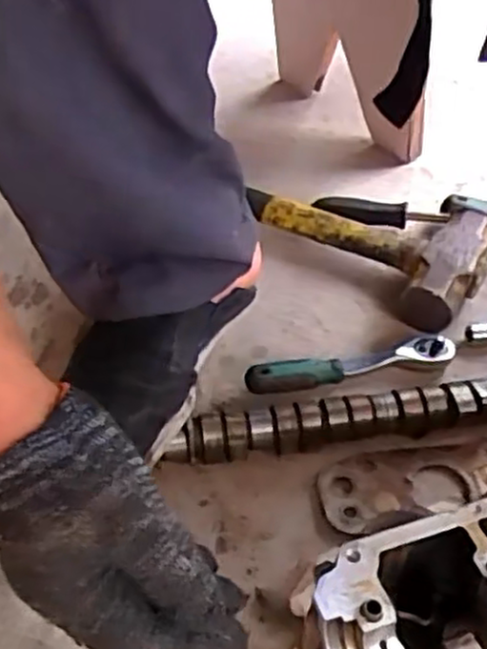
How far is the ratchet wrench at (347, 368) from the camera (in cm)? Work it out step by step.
Edges: (244, 383), (455, 347)
Actual size parallel to the image plane ≈ 15.6 cm
Size in pixels = √((455 - 244)² + (383 - 347)²) = 214 px
Focal length ≈ 720 px
Distance from the camera = focal length · actual size / size in pixels = 720 · 15.6 / 214 = 52.5 cm
